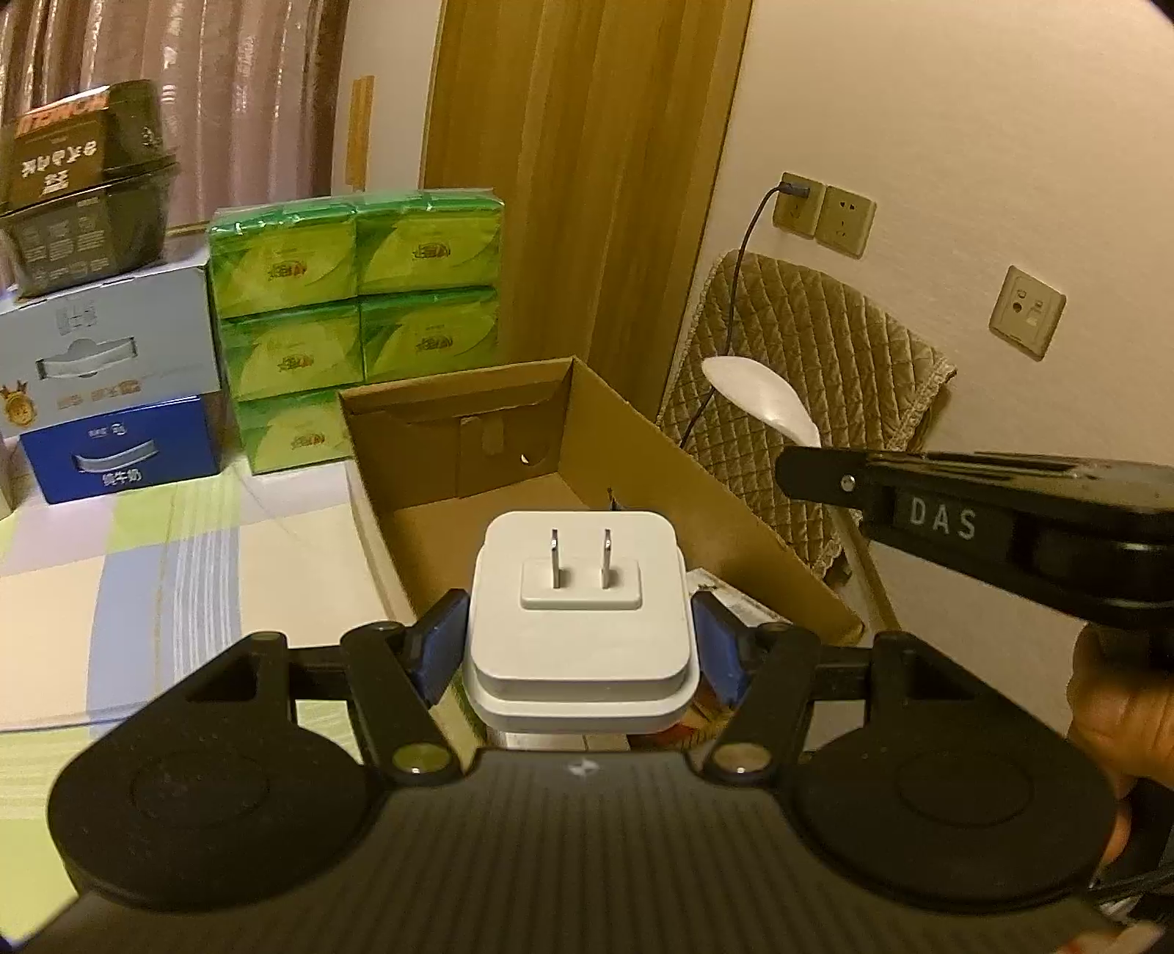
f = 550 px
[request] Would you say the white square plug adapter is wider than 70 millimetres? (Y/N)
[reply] N.
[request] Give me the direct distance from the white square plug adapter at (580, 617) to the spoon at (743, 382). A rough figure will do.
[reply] 121 millimetres.
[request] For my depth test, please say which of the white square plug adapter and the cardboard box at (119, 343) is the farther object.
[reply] The cardboard box.
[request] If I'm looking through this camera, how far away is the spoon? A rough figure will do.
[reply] 205 millimetres.
